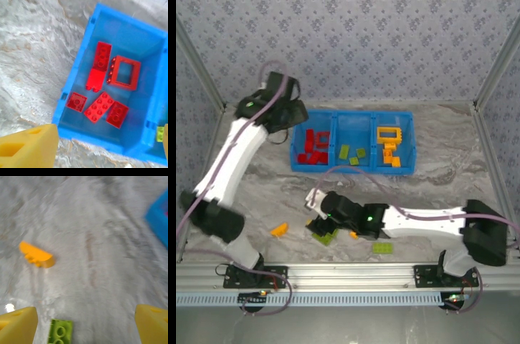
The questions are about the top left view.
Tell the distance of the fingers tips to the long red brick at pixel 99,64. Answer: Around 0.282 meters.
